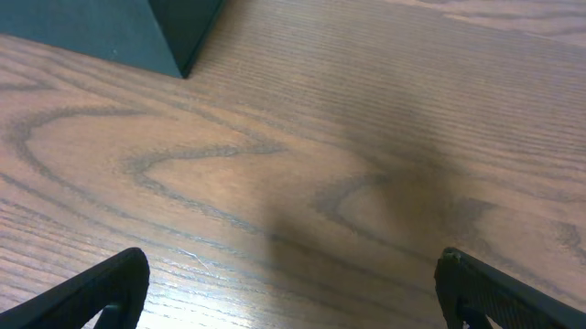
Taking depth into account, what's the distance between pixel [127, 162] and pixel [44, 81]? Roughly 4.2 inches in a straight line.
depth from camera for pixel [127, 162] Approximately 8.5 inches.
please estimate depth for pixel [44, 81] Looks like 9.4 inches.
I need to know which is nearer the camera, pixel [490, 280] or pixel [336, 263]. Pixel [490, 280], I think.
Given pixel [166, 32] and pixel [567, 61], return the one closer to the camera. Pixel [166, 32], it seems.
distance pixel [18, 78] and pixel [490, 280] They're about 13.0 inches apart.
